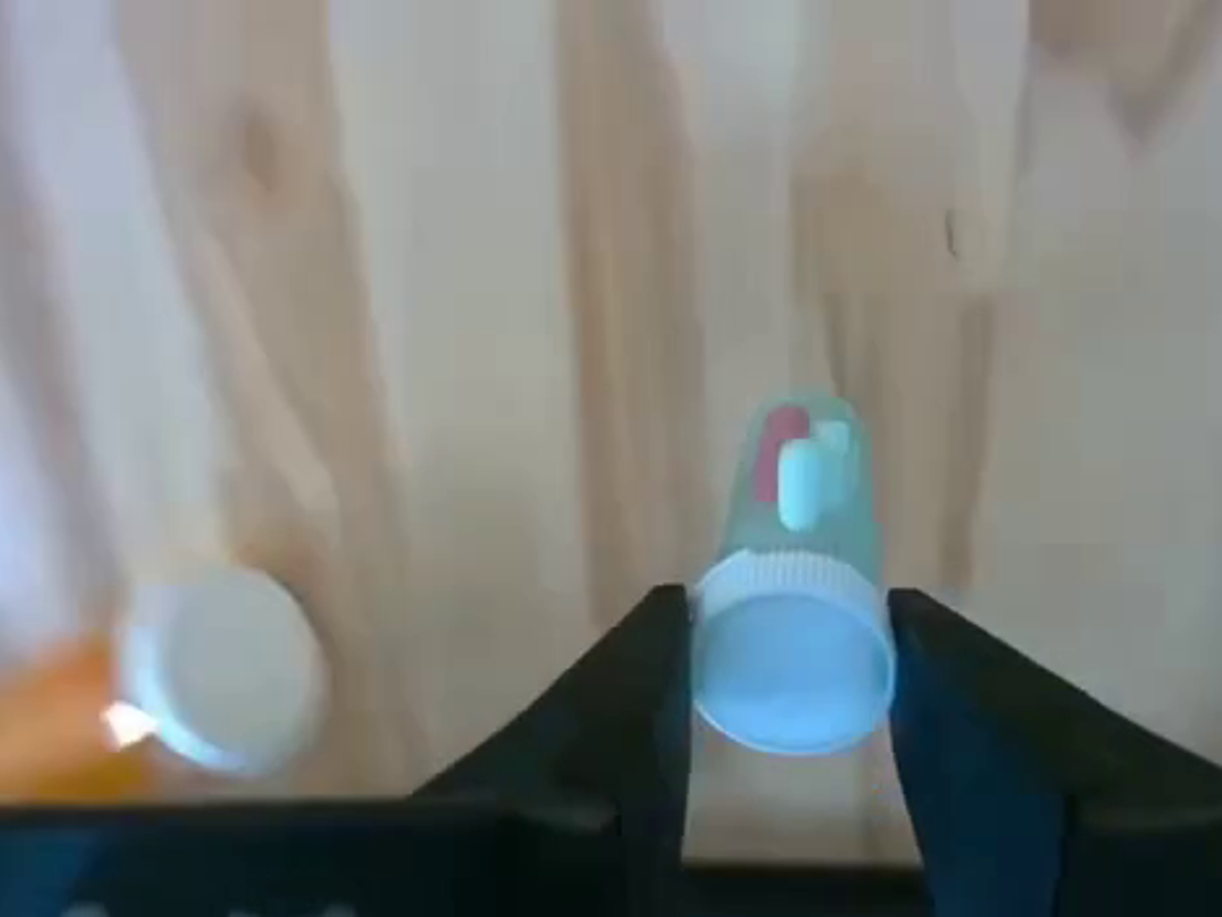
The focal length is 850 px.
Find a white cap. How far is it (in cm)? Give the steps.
Location: (795, 651)
Endpoints: (793, 552), (793, 753)
Apparent size = 753 - 552 = 201 px
Actual size ~ 2.5 cm
Depth = focal length * actual size / apparent size = 850 * 2.5 / 201 = 10.6 cm
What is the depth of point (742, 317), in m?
0.182
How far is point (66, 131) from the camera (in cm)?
17.1
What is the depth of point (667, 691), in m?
0.076
